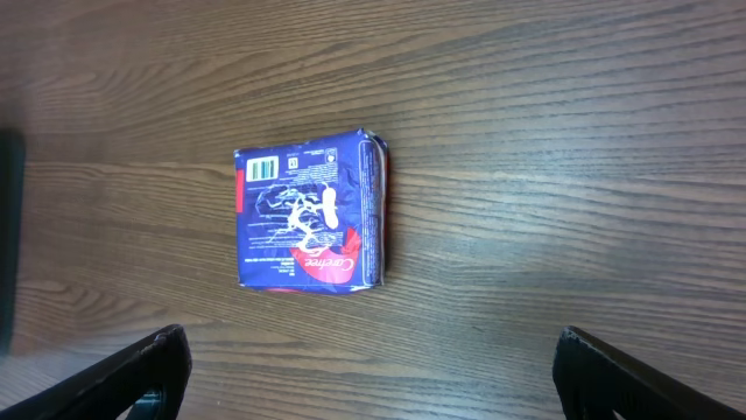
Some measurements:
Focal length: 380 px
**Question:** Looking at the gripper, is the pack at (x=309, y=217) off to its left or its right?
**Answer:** Left for the pack at (x=309, y=217).

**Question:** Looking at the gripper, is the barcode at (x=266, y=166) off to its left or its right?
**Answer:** Left for the barcode at (x=266, y=166).

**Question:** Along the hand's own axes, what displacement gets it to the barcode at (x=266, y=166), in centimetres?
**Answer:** It's 8.7 centimetres to the left, 2.7 centimetres down and 22.7 centimetres forward in the gripper's frame.

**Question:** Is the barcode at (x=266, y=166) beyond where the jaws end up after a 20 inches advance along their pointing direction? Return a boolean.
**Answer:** false

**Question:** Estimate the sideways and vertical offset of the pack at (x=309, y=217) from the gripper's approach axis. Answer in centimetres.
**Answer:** The alignment correction needed for the pack at (x=309, y=217) in the tool frame is 4.8 centimetres to the left and 5.7 centimetres down.

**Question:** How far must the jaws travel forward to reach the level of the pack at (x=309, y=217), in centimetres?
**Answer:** Roughly 19.1 centimetres ahead of the tips.

